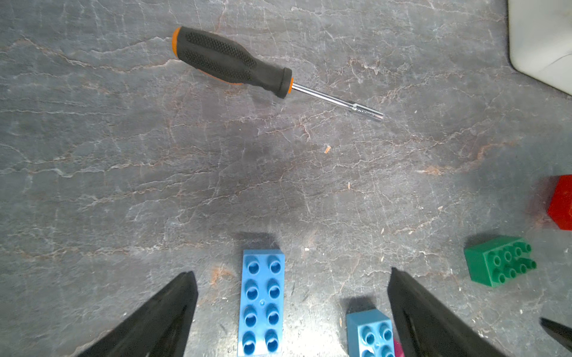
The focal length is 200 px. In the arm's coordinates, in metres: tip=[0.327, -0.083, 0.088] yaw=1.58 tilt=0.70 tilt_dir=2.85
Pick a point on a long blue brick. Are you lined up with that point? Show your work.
Long blue brick: pixel (261, 302)
Where the gripper would land, going straight down: (270, 261)
Offset right in the picture ≈ -0.006 m
Offset up in the picture ≈ -0.026 m
Picture right, in the arm's axes = (cos(yaw), sin(yaw)) = (cos(1.58), sin(1.58)) = (-0.009, 1.000)
Picture up, in the arm's axes = (-sin(yaw), cos(yaw)) = (-1.000, -0.009)
Move = offset right * picture right + offset up * picture up = -0.006 * (-0.009, 1.000) + (-0.026) * (-1.000, -0.009) = (0.026, -0.006) m
Target = tip + move = (0.327, -0.083) + (0.026, -0.006) = (0.353, -0.089) m
Length of the move = sqrt(0.026^2 + (-0.006)^2) = 0.027 m
Lined up (within 0.02 m)? 0.027 >= 0.02, so no
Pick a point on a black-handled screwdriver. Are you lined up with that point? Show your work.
Black-handled screwdriver: pixel (231, 58)
Where the gripper would land, going straight down: (270, 261)
Offset right in the picture ≈ -0.035 m
Offset up in the picture ≈ 0.143 m
Picture right, in the arm's axes = (cos(yaw), sin(yaw)) = (cos(1.58), sin(1.58)) = (-0.009, 1.000)
Picture up, in the arm's axes = (-sin(yaw), cos(yaw)) = (-1.000, -0.009)
Move = offset right * picture right + offset up * picture up = -0.035 * (-0.009, 1.000) + 0.143 * (-1.000, -0.009) = (-0.143, -0.036) m
Target = tip + move = (0.327, -0.083) + (-0.143, -0.036) = (0.184, -0.119) m
Length of the move = sqrt((-0.143)^2 + (-0.036)^2) = 0.147 m
Lined up (within 0.02 m)? 0.147 >= 0.02, so no
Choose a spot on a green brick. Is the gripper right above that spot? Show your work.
Green brick: pixel (501, 261)
Where the gripper would land, going straight down: (270, 261)
Offset right in the picture ≈ 0.232 m
Offset up in the picture ≈ -0.010 m
Picture right, in the arm's axes = (cos(yaw), sin(yaw)) = (cos(1.58), sin(1.58)) = (-0.009, 1.000)
Picture up, in the arm's axes = (-sin(yaw), cos(yaw)) = (-1.000, -0.009)
Move = offset right * picture right + offset up * picture up = 0.232 * (-0.009, 1.000) + (-0.010) * (-1.000, -0.009) = (0.008, 0.232) m
Target = tip + move = (0.327, -0.083) + (0.008, 0.232) = (0.335, 0.149) m
Length of the move = sqrt(0.008^2 + 0.232^2) = 0.232 m
Lined up (within 0.02 m)? 0.232 >= 0.02, so no
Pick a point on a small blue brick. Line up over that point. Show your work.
Small blue brick: pixel (370, 333)
Where the gripper would land, going straight down: (270, 261)
Offset right in the picture ≈ 0.080 m
Offset up in the picture ≈ -0.054 m
Picture right, in the arm's axes = (cos(yaw), sin(yaw)) = (cos(1.58), sin(1.58)) = (-0.009, 1.000)
Picture up, in the arm's axes = (-sin(yaw), cos(yaw)) = (-1.000, -0.009)
Move = offset right * picture right + offset up * picture up = 0.080 * (-0.009, 1.000) + (-0.054) * (-1.000, -0.009) = (0.053, 0.080) m
Target = tip + move = (0.327, -0.083) + (0.053, 0.080) = (0.380, -0.003) m
Length of the move = sqrt(0.053^2 + 0.080^2) = 0.096 m
Lined up before moving (within 0.02 m)? 0.096 >= 0.02, so no
